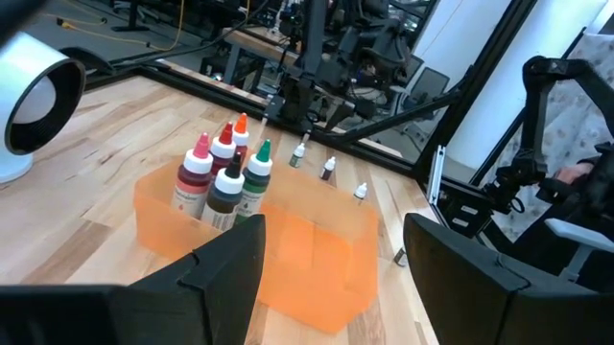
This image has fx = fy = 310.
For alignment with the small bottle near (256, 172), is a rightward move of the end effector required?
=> Nope.
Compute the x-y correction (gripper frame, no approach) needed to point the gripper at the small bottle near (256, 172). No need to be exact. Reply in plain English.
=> Go 74 millimeters to the left and 69 millimeters down.
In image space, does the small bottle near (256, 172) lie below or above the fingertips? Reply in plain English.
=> The small bottle near (256, 172) appears above the fingertips in the image.
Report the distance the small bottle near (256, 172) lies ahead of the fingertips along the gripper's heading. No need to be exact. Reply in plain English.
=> That'd be 254 millimeters.
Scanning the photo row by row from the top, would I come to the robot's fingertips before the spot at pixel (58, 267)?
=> Yep.
